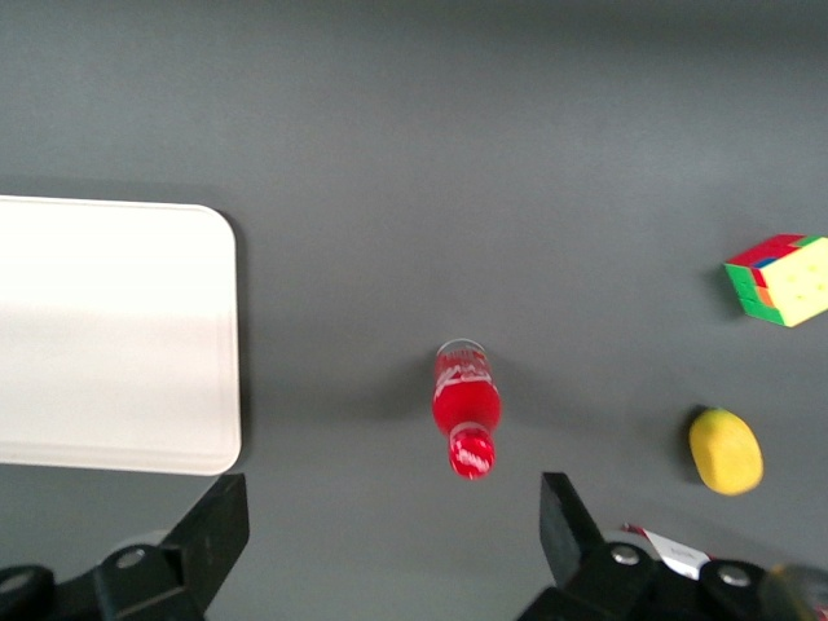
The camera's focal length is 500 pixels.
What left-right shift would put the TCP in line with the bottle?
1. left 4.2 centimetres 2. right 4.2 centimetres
2
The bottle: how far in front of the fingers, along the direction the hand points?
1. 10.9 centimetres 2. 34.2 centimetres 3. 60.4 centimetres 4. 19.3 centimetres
4
